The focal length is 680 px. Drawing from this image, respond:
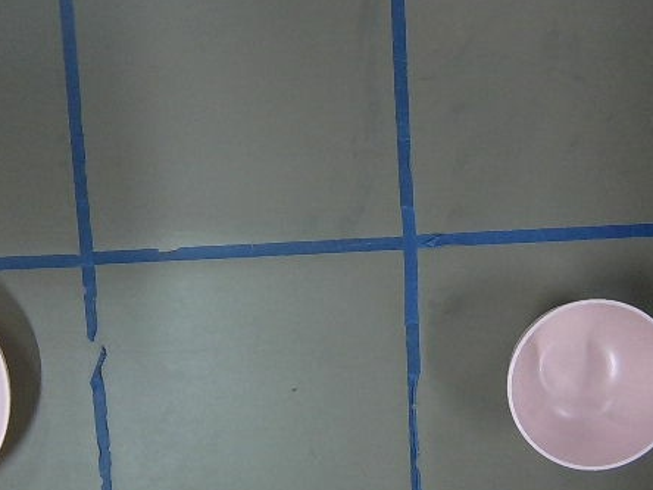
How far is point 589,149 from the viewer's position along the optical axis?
499 mm

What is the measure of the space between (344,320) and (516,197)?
0.159 m

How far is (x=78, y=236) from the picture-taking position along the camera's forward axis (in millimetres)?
531

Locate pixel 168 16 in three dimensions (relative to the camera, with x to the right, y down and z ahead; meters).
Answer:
(-0.114, -0.165, 0.513)

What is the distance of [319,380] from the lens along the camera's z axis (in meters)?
0.527

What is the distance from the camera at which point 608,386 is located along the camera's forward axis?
50.5cm

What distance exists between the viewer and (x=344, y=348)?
524 mm

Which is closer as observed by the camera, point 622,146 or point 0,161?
point 622,146

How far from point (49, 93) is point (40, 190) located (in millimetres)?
72

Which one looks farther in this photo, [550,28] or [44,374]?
[44,374]

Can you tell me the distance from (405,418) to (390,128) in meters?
0.223

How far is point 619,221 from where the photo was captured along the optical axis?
50.2 cm

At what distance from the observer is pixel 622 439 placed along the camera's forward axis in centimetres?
48.2

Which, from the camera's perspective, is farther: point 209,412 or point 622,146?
point 209,412

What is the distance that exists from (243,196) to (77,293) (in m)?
0.148

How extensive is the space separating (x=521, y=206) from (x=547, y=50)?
4.49 inches

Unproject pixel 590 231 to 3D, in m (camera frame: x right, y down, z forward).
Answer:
(0.199, -0.010, 0.505)

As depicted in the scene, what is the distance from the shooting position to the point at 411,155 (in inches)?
20.03

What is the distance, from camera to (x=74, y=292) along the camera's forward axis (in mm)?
535

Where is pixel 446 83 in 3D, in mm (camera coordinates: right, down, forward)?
(88, -118, 502)

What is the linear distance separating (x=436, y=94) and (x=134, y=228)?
0.246 m
